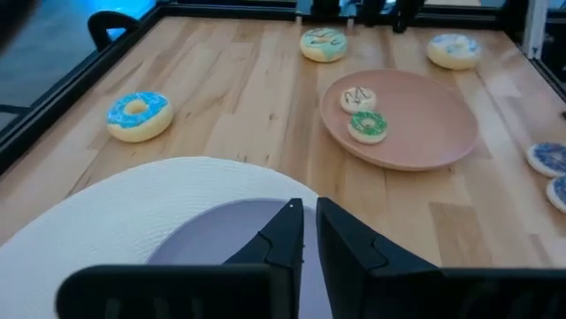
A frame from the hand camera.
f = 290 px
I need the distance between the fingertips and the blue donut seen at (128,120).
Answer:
32.6 cm
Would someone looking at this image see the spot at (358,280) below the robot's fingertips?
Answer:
yep
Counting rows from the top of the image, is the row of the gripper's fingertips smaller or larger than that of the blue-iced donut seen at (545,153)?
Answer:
larger
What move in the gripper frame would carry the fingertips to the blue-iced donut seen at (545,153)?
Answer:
right 29.0 cm, down 4.7 cm, forward 21.6 cm
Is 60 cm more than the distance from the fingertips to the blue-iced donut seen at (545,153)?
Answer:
yep
